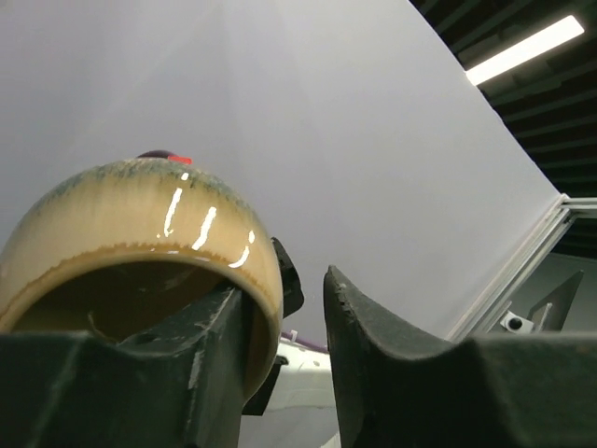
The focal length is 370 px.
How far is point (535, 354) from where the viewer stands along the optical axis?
1.30 inches

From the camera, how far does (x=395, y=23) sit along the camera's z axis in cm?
71.2

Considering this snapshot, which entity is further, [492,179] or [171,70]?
[492,179]

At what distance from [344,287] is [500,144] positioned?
81.2 cm

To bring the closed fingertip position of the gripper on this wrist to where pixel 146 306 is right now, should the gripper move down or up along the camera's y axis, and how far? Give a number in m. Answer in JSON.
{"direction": "down", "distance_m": 0.021}

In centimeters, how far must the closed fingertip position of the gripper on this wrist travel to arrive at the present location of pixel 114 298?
8.6

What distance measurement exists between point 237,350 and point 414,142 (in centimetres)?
69.9

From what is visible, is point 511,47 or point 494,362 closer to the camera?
point 494,362

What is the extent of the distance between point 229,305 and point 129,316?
98 mm

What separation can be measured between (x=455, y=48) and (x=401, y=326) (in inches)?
127.47

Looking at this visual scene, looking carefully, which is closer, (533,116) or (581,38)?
(581,38)

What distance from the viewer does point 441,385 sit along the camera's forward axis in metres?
0.041

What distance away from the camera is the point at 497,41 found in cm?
251.4

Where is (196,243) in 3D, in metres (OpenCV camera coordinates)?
(-0.028, 0.005, 0.109)

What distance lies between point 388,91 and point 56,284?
0.718 m

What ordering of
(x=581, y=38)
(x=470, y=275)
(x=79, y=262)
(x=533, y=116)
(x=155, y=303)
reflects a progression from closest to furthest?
(x=79, y=262)
(x=155, y=303)
(x=470, y=275)
(x=581, y=38)
(x=533, y=116)

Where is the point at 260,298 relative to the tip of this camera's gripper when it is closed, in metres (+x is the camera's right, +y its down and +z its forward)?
(-0.008, 0.004, -0.030)

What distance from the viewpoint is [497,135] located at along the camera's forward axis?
0.773 m

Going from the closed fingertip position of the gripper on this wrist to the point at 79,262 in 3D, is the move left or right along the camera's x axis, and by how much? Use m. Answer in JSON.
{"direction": "left", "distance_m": 0.056}

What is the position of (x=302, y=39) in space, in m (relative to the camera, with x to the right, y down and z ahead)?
(0.020, -0.347, 0.676)

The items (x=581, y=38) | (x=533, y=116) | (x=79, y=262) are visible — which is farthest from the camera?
(x=533, y=116)

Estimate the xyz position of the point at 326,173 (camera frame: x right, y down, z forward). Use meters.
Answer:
(0.067, -0.101, 0.694)

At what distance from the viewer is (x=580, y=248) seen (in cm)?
369.0

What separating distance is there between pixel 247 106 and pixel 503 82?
290.8 cm

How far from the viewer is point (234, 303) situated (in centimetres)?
10.7

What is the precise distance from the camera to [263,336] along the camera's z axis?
5.07 inches

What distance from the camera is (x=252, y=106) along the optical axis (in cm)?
66.5
